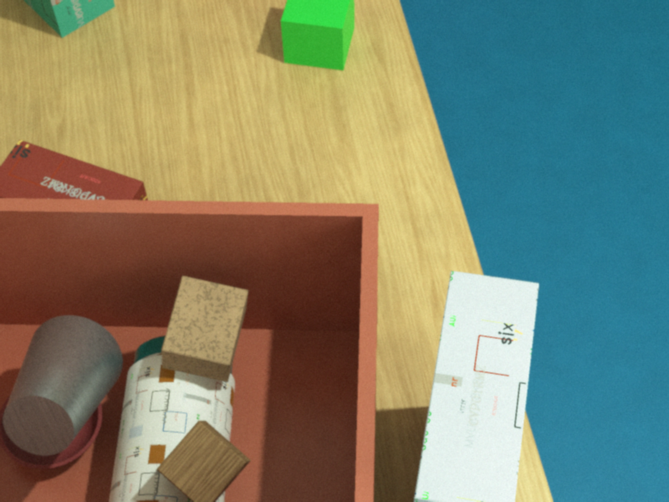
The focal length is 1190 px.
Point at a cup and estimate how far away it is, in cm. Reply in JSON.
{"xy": [61, 383], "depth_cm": 85.1}
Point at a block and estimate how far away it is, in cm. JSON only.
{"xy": [203, 463], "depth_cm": 80.1}
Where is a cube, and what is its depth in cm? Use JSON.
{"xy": [318, 32], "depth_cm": 112.4}
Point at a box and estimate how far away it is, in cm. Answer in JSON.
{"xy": [204, 329], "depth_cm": 86.7}
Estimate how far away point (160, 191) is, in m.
1.09
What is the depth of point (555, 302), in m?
1.85
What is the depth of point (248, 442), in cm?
94.3
